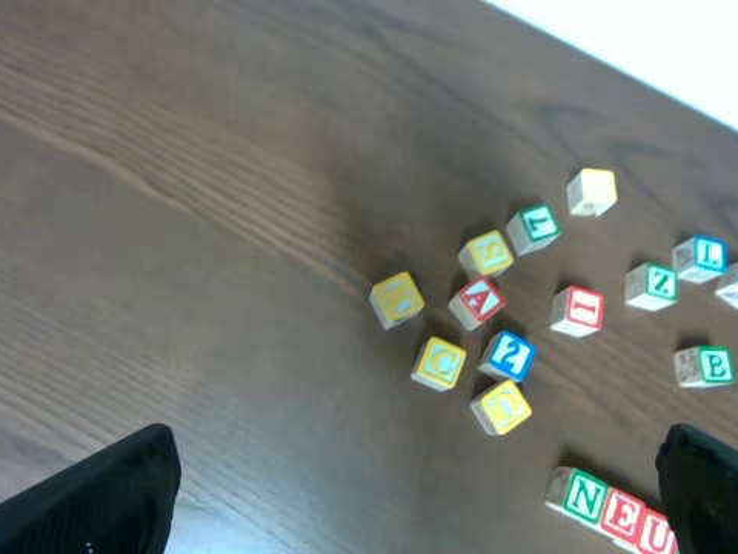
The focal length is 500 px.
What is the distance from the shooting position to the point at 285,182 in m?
0.429

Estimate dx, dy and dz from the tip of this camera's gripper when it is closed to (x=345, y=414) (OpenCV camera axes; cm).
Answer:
(-2.5, 6.9, 28.1)

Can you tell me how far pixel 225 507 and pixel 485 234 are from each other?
29.1cm

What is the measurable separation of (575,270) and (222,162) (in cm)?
31.8

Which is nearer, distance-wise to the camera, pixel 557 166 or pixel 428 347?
pixel 428 347

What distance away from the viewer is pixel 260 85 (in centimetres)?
45.6

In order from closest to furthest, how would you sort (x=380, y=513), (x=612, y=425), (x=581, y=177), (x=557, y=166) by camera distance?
(x=380, y=513) < (x=612, y=425) < (x=581, y=177) < (x=557, y=166)

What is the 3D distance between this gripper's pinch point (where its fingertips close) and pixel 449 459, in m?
0.301

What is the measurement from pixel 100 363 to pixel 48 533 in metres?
0.341

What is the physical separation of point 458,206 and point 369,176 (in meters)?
0.083

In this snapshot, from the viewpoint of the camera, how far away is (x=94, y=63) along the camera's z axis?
447mm

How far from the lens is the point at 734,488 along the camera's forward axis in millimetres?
69

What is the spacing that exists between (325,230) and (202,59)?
19.6 cm

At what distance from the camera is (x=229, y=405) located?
0.371m

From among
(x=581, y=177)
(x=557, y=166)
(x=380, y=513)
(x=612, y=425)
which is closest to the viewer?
(x=380, y=513)

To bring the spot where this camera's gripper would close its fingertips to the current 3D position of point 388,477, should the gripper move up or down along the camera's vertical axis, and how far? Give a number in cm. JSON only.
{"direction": "down", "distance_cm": 11.3}

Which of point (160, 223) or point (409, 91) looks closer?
point (160, 223)

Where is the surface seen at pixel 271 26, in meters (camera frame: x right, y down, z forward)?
(-0.090, -0.235, 0.477)

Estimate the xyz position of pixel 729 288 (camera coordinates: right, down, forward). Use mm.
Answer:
(325, 10, 420)

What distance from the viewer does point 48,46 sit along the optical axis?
0.448m

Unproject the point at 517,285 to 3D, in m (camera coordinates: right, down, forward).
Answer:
(0.128, 0.007, 0.420)

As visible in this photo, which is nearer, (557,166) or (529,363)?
(529,363)

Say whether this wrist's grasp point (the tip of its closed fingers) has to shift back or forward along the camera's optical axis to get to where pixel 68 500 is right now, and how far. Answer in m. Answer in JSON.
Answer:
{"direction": "back", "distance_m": 0.024}

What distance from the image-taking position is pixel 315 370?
384mm

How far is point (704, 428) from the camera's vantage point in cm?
39.6

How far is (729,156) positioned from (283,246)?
1.513 feet

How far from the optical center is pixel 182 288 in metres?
0.394
